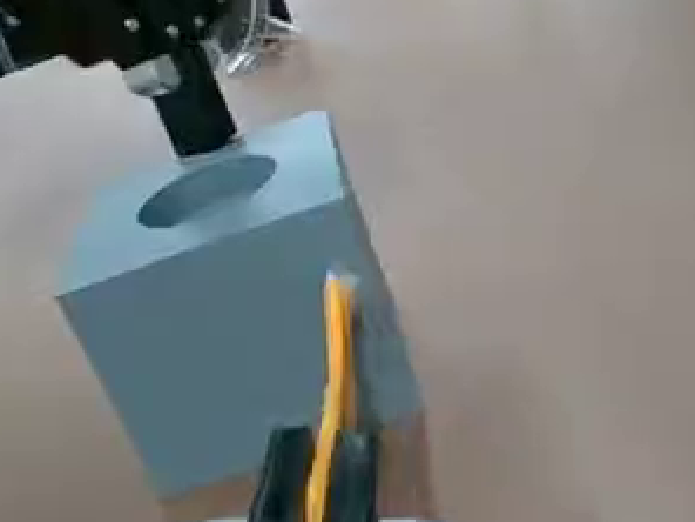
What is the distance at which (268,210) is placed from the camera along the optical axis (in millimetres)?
269

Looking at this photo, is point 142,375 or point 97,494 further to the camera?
point 97,494

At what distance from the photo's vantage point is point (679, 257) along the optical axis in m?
0.325

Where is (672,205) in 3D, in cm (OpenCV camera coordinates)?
(13.0, -2.2, 35.8)

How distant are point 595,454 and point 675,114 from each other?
0.238 meters

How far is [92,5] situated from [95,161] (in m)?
0.449

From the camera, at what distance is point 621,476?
0.245m

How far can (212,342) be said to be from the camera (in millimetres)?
278

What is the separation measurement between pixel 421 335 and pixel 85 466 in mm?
129

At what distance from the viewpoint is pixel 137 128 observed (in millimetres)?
784

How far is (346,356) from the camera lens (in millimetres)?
205

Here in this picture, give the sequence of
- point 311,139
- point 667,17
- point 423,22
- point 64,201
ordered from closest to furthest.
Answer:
point 311,139 → point 667,17 → point 64,201 → point 423,22

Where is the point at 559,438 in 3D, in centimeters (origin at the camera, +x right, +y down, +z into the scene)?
(6.1, 5.0, 26.5)

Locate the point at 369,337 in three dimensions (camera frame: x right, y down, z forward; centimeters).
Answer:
(0.7, 2.3, 28.3)

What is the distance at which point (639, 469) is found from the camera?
0.244 metres

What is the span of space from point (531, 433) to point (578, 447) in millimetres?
17

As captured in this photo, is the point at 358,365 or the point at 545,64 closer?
the point at 358,365

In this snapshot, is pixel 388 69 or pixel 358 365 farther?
pixel 388 69

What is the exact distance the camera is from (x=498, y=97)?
1.786ft

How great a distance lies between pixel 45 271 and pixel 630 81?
0.352 m

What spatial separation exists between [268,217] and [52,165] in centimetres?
55.1

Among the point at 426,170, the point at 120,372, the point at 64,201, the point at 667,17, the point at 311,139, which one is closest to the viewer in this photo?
the point at 120,372

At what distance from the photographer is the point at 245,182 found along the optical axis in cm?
31.6
